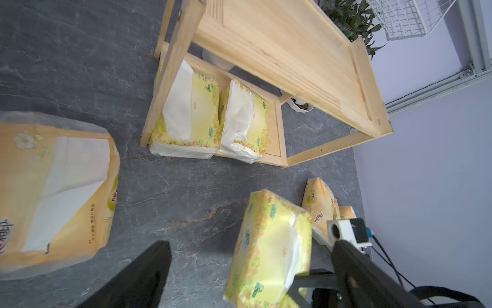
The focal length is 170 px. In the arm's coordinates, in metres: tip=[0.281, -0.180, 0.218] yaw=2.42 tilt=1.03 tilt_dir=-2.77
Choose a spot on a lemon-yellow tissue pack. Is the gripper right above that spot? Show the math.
Lemon-yellow tissue pack: at (272, 250)
Where the gripper would land: (160, 237)
Gap right in the image ≈ 0.098 m
Gap up in the image ≈ -0.013 m
Image right, in the arm's axes = (cos(yaw), sin(yaw)) = (cos(2.42), sin(2.42)) = (-0.751, 0.661)
Image up, in the arm's axes = (-sin(yaw), cos(yaw)) = (-0.661, -0.751)
Move = gap right * image right + gap up * image up = 0.098 * (-0.751, 0.661) + (-0.013) * (-0.661, -0.751) = (-0.065, 0.075) m
New position = tip + move = (0.281, -0.180) + (-0.065, 0.075) = (0.216, -0.105) m
Length of the move = sqrt((-0.065)^2 + 0.075^2) = 0.099 m
Lined up (within 0.02 m)? 0.099 >= 0.02, so no
